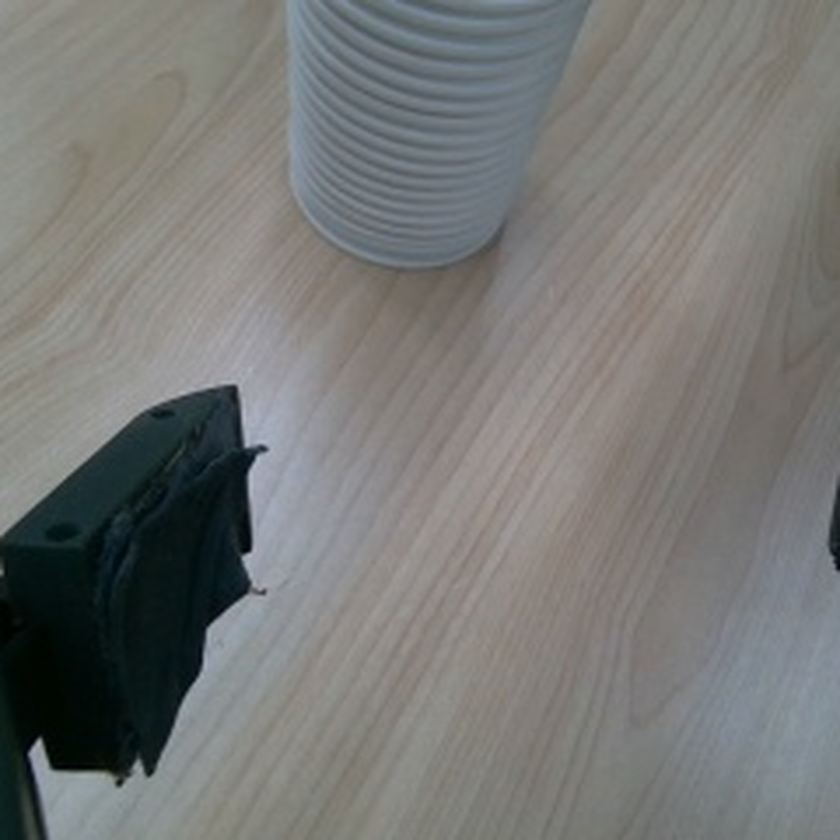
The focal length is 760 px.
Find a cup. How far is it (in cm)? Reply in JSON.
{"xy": [425, 78], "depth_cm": 17.3}
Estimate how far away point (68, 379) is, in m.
0.201
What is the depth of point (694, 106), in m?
0.294
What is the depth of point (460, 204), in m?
0.216
